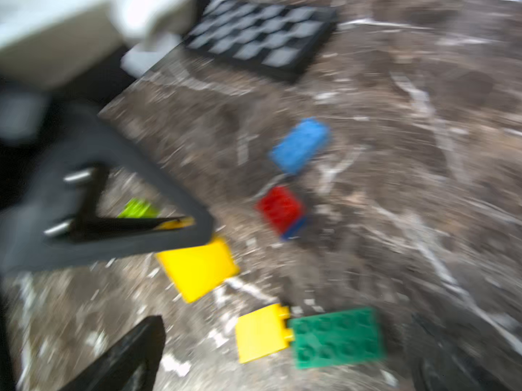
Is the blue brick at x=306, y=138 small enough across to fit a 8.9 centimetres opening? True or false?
true

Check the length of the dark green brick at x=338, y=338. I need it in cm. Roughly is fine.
7 centimetres

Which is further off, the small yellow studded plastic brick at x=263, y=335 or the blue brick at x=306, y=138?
the blue brick

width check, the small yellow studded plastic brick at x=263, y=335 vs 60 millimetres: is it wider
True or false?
false

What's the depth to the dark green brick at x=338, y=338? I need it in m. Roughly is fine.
0.18 metres

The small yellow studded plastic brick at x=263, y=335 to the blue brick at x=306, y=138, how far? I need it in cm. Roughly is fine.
19 centimetres

